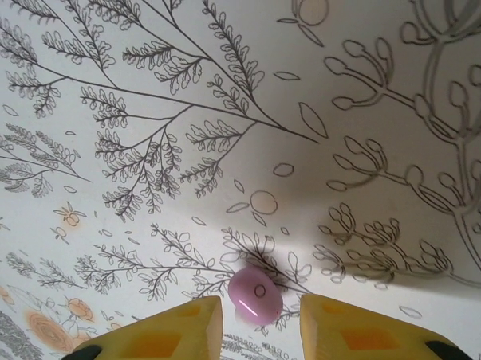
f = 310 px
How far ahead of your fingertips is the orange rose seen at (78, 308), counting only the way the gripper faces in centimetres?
6.4 centimeters.
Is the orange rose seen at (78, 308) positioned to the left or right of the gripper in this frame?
Left.
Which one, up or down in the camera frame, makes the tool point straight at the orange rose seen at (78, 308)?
Down.
